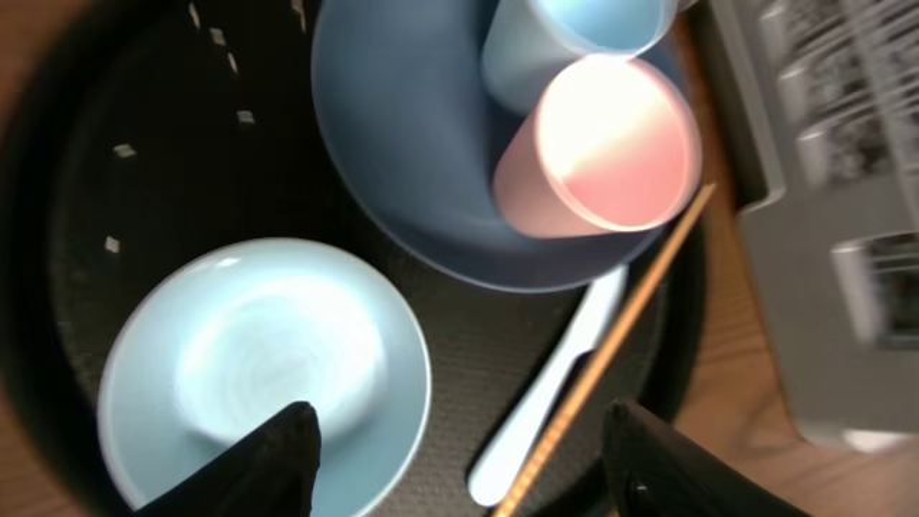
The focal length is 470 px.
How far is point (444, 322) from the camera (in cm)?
25.2
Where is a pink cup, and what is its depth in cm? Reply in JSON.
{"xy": [598, 173], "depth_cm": 22.6}
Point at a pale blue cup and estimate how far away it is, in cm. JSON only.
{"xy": [547, 30], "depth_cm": 19.7}
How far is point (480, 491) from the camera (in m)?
0.24
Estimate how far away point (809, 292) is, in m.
0.29
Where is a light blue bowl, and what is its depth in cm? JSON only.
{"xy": [276, 325], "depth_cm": 22.4}
